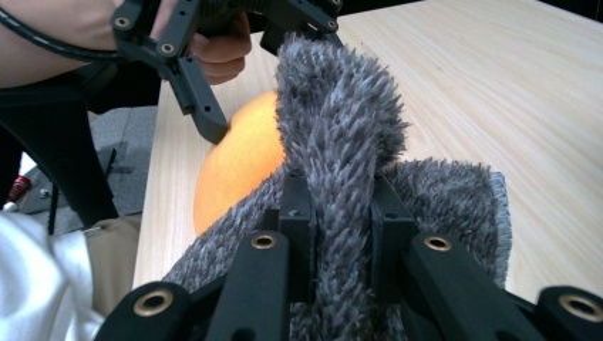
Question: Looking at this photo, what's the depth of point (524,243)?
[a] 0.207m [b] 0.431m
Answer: a

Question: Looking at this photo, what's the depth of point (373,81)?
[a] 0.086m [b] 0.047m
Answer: a

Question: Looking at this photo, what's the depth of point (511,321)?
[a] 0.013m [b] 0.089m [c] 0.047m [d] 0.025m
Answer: c

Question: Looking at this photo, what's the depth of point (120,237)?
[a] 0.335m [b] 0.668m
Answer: a

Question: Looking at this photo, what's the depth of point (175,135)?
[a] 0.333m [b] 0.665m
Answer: a

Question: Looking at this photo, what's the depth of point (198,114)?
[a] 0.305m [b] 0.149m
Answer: b

